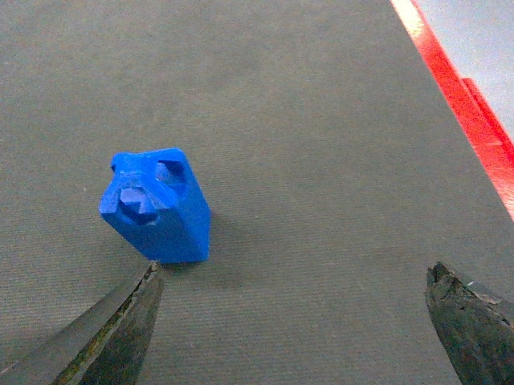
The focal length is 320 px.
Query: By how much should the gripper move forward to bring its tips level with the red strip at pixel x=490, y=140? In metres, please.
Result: 0.210m
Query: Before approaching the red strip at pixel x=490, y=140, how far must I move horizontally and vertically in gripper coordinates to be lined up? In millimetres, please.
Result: Right: 204mm and down: 32mm
